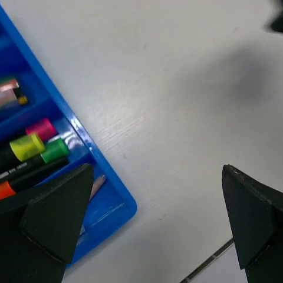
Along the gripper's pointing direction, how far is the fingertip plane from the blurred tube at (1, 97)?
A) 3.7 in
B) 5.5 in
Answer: B
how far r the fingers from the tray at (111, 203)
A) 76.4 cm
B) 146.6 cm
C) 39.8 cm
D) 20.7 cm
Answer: D
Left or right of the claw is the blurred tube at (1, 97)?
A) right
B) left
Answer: B
